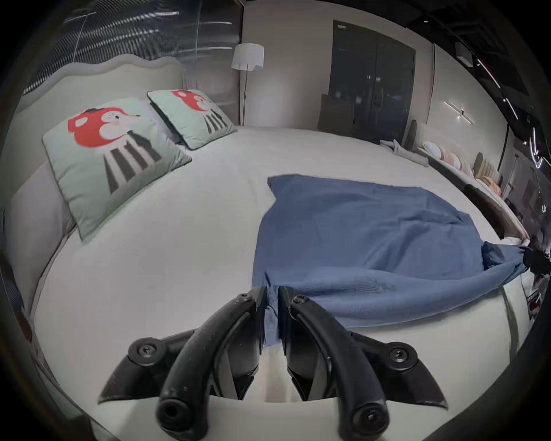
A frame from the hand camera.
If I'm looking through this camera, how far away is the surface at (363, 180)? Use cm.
41.1 centimetres.

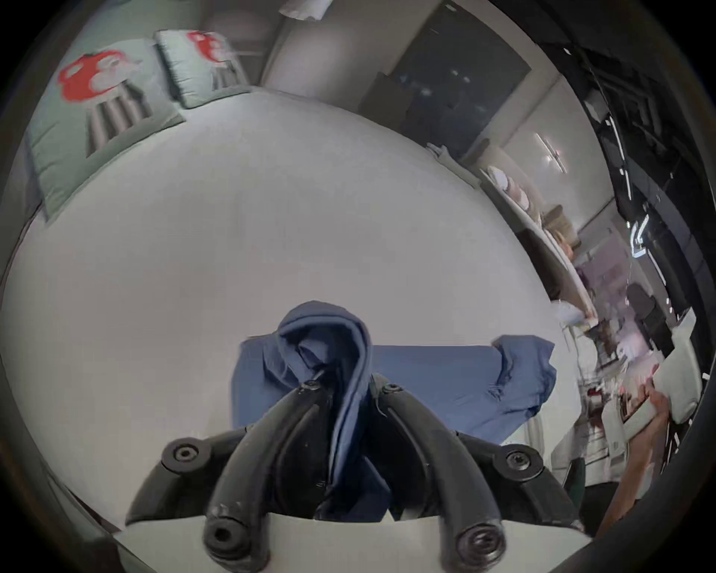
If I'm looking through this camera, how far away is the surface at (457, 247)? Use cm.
44.7 centimetres.

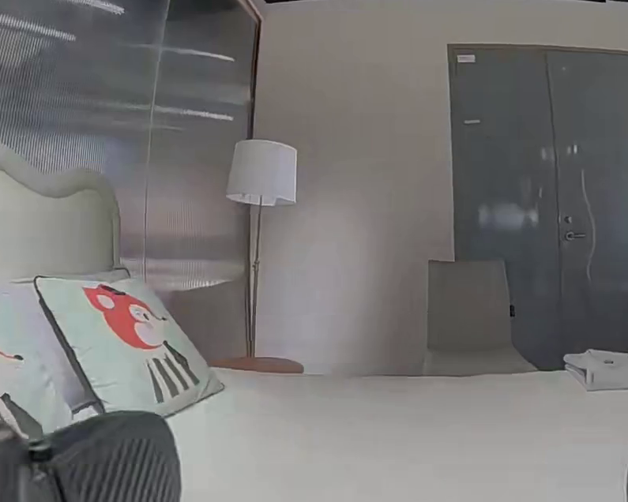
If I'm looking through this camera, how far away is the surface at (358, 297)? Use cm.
289.3 centimetres.

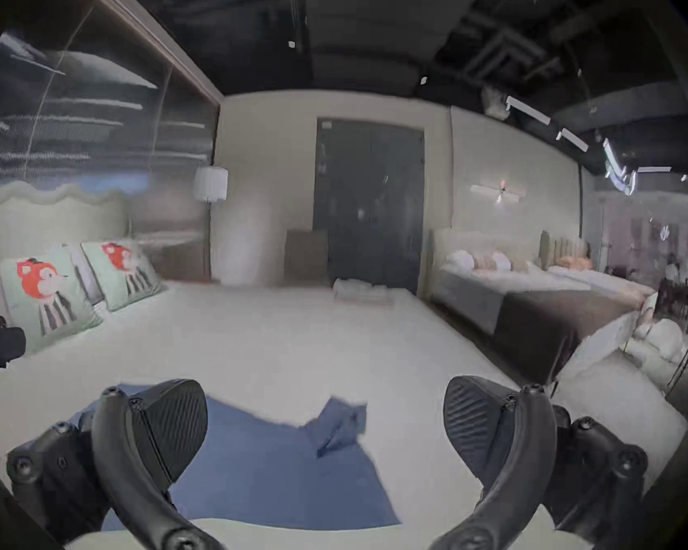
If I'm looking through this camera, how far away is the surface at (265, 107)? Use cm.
243.6 centimetres.

